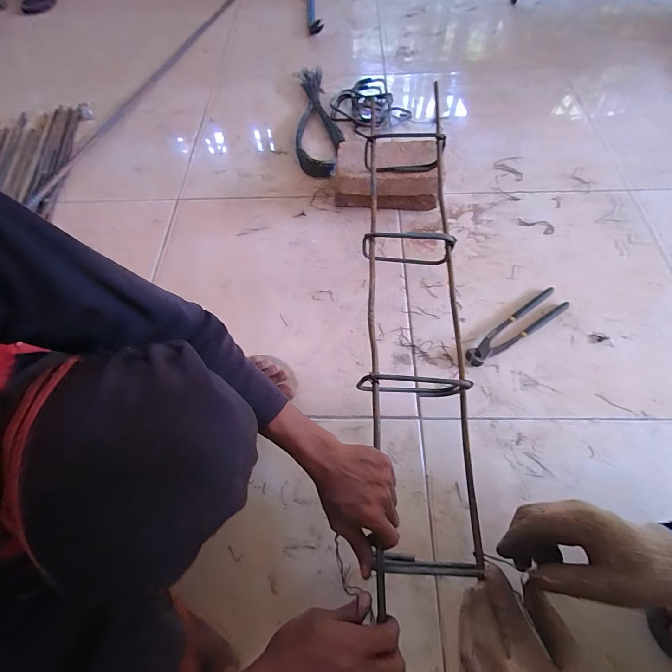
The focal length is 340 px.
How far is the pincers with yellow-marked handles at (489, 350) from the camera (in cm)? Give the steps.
Opposite edges: (465, 357), (554, 290)
Physical size ≈ 19.5 cm
Size in the image = √((554 - 465)² + (357 - 290)²) = 111 px
Depth = focal length × physical size / size in the image = 340 × 19.5 / 111 = 59.7 cm
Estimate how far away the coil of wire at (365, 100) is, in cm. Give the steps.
Opposite edges: (330, 113), (411, 114)
Physical size ≈ 21.7 cm
Size in the image = √((411 - 330)² + (114 - 113)²) = 81 px
Depth = focal length × physical size / size in the image = 340 × 21.7 / 81 = 91.1 cm
